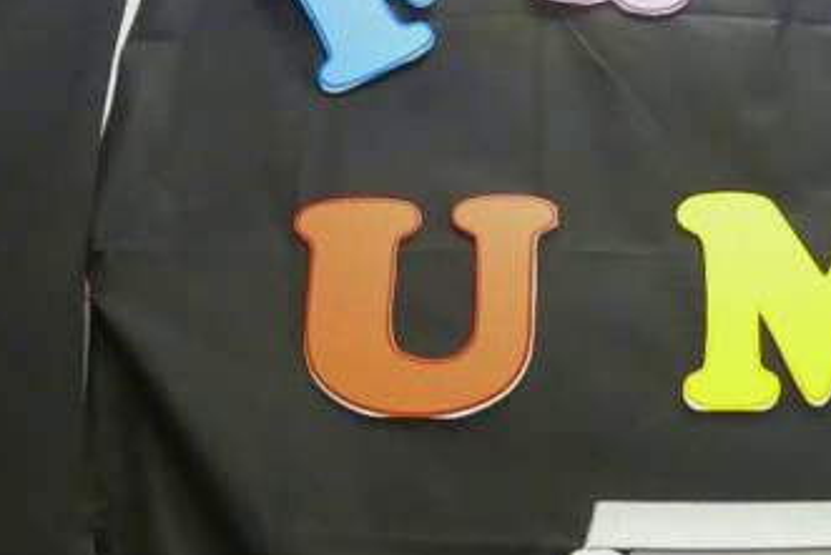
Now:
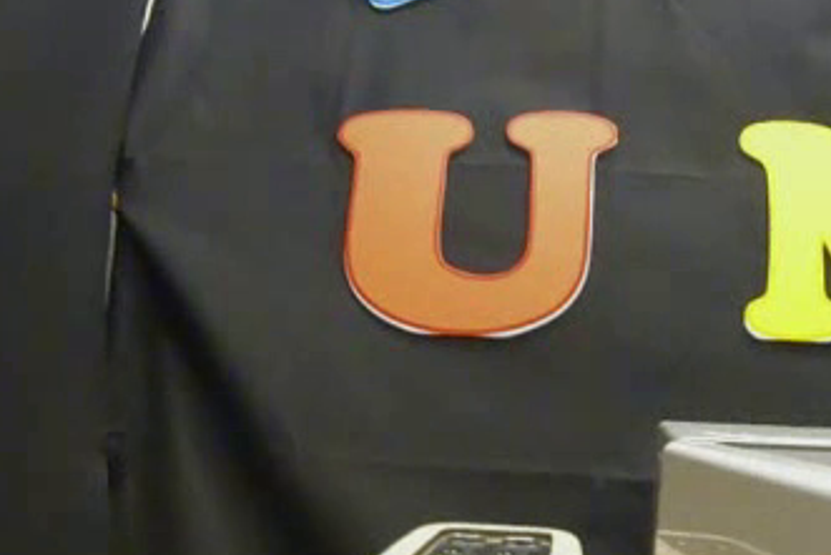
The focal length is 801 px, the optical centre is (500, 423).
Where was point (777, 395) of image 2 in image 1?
[715, 464]
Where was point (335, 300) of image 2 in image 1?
[296, 385]
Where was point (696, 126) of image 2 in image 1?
[635, 201]
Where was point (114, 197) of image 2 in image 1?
[86, 287]
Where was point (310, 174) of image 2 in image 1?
[269, 262]
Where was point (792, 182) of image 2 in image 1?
[728, 254]
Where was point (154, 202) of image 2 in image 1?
[124, 292]
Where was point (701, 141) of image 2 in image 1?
[639, 217]
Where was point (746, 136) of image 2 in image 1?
[684, 210]
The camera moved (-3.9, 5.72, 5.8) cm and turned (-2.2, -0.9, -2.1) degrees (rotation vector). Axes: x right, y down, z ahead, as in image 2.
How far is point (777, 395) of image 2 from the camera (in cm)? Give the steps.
Match in image 1: (715, 464)
Lens distortion: too large to triangulate
Depth by eye ≈ 80.8 cm
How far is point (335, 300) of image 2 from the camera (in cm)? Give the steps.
Match in image 1: (296, 385)
Lens distortion: too large to triangulate
Depth by eye ≈ 86.2 cm
